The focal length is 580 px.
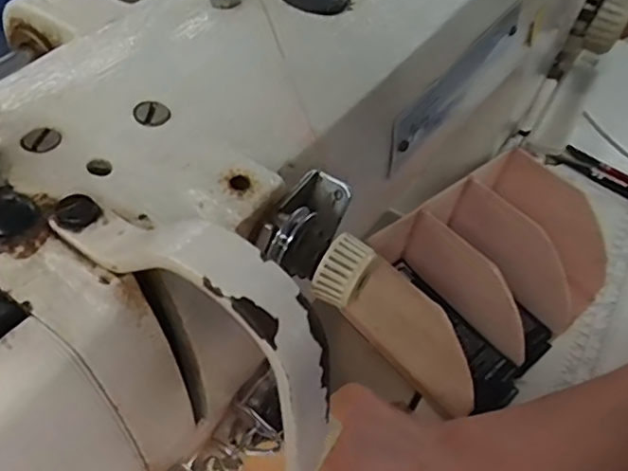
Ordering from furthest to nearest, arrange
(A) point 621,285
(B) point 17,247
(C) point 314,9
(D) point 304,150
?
(A) point 621,285 → (C) point 314,9 → (D) point 304,150 → (B) point 17,247

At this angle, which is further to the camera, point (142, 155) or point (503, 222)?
point (503, 222)

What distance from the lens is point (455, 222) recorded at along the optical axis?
15.34 inches

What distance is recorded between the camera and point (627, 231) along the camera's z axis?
1.491 ft

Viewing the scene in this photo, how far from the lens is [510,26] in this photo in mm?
231

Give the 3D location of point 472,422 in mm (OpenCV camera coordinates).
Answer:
(79, 93, 288)

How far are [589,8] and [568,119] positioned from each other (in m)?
0.116

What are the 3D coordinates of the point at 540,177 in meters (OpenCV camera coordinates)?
(0.148, -0.037, 0.385)

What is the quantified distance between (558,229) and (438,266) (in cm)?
10.4

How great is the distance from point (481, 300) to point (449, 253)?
0.108 feet

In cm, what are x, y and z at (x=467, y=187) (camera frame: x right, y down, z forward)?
(9.6, -3.0, 36.6)

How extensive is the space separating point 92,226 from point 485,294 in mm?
269

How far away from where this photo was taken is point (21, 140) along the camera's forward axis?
4.54 inches

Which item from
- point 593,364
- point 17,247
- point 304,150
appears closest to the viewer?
point 17,247

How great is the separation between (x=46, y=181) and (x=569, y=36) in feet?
1.331

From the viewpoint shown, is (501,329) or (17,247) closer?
(17,247)

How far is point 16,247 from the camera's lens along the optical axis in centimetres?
10.0

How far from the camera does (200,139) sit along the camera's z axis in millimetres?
123

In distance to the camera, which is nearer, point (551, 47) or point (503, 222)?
point (503, 222)

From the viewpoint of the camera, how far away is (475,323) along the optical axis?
0.349m

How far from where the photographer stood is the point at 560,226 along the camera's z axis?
39.6 cm

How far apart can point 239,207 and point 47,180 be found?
0.037 m

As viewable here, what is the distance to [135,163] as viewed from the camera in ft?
0.383
